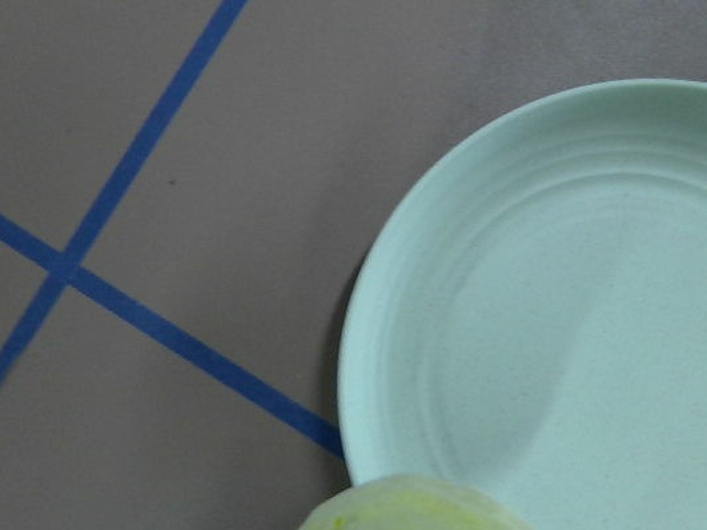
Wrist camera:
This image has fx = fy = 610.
depth at the spot at (396, 255) (metres):
0.249
lens-to-spot at (104, 87) distance (metres):
0.279
camera range to the spot at (647, 286) (metres):
0.255
